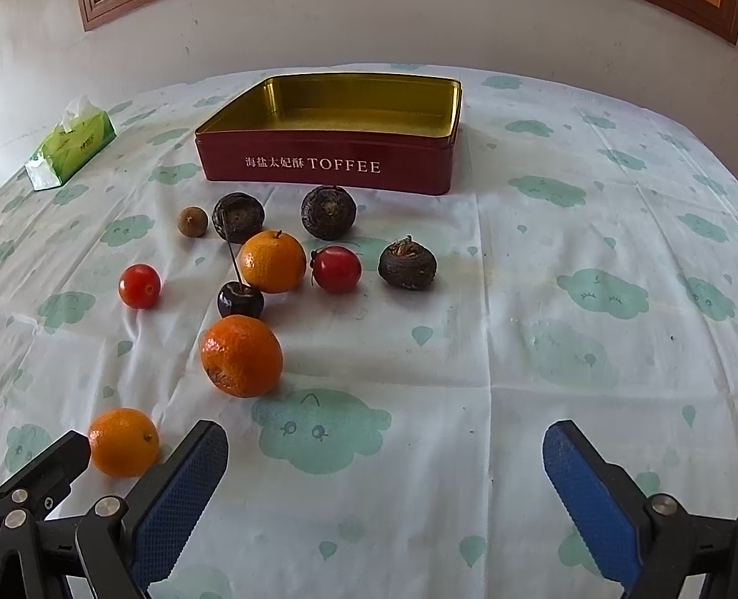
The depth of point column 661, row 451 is 14.9 cm.
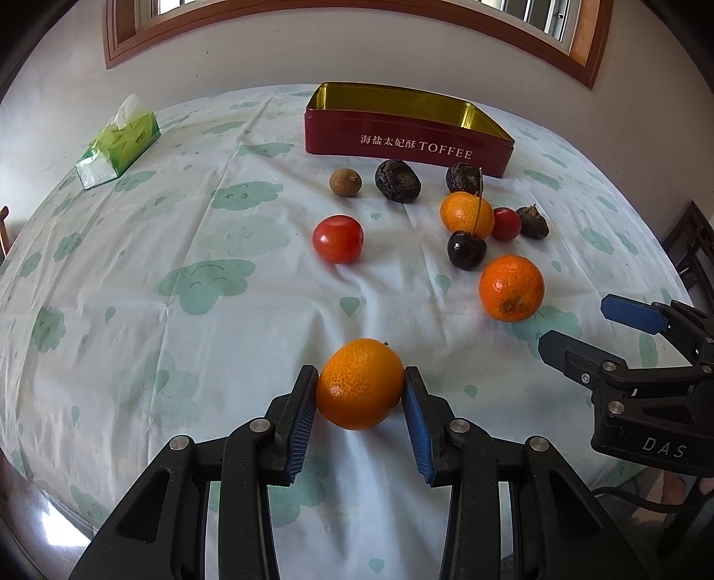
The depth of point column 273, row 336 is 14.2 cm.
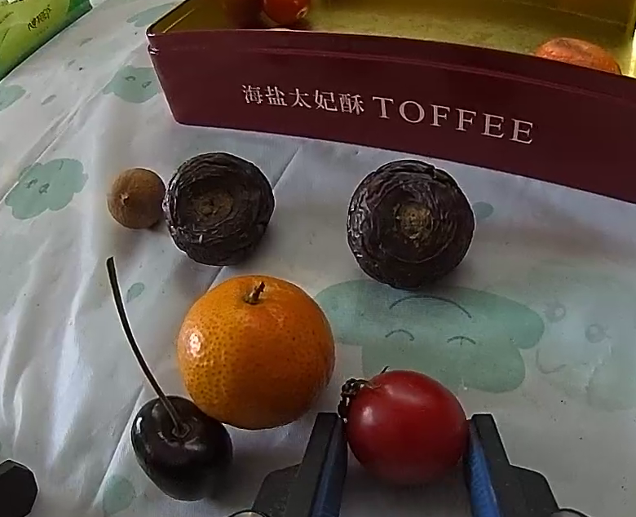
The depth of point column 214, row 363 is 11.5 cm.
